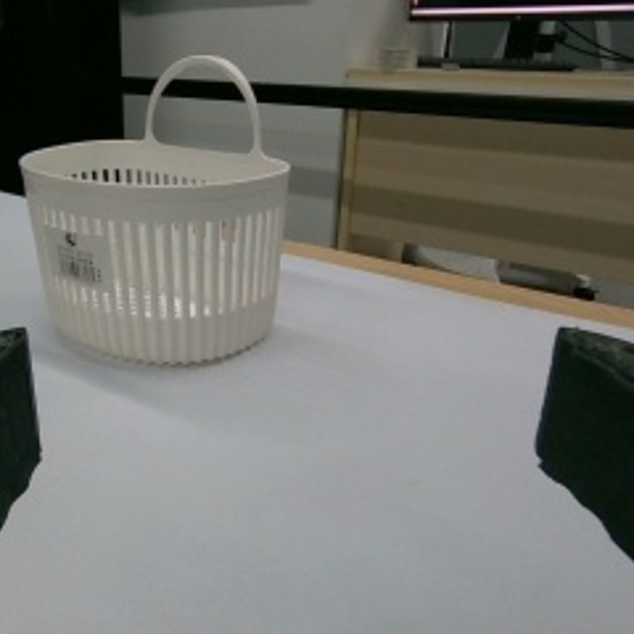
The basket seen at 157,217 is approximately 14.0 cm in width.
